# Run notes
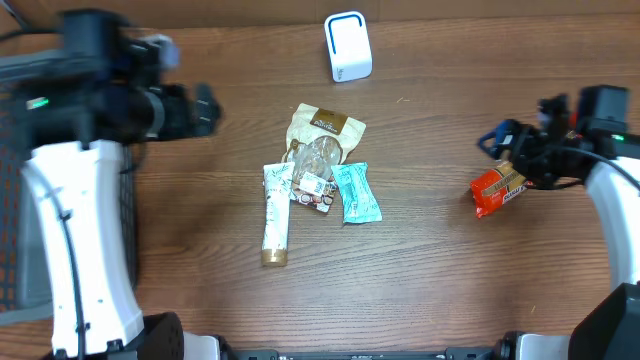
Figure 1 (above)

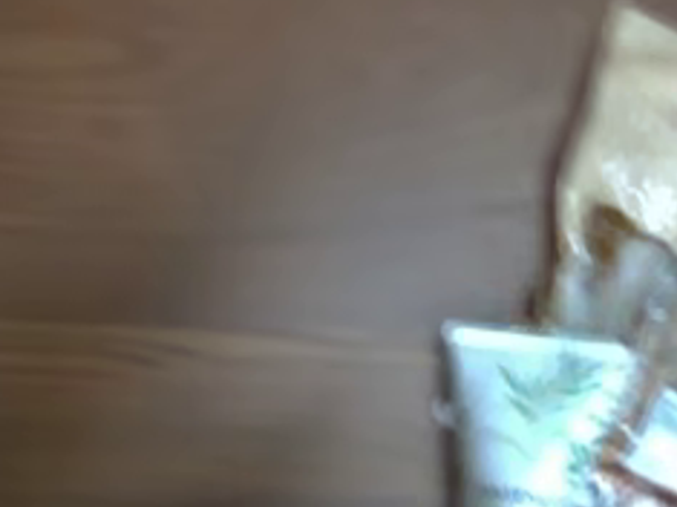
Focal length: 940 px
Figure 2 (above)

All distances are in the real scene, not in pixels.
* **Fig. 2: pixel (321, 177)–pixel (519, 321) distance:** 11.2 centimeters
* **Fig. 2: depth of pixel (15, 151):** 41.8 centimeters
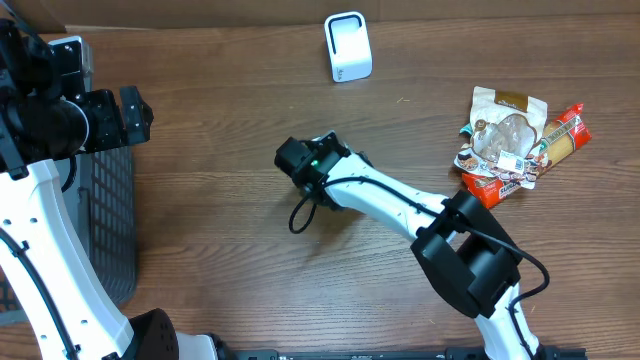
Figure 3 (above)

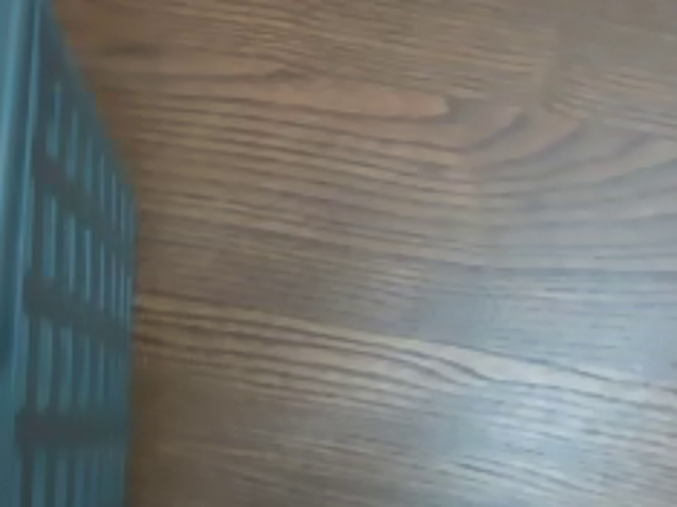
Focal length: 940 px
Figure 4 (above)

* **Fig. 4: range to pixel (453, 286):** 45.8 centimeters
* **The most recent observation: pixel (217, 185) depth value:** 47.0 centimeters
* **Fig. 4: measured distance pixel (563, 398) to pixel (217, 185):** 19.9 centimeters
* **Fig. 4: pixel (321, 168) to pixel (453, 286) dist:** 8.7 centimeters
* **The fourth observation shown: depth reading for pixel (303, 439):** 44.8 centimeters
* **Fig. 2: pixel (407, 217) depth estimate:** 42.8 centimeters
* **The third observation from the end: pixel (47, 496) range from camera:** 40.3 centimeters
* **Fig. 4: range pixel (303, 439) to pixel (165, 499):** 7.1 centimeters
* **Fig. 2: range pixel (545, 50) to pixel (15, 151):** 24.1 centimeters
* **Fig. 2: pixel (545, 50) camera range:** 44.2 centimeters
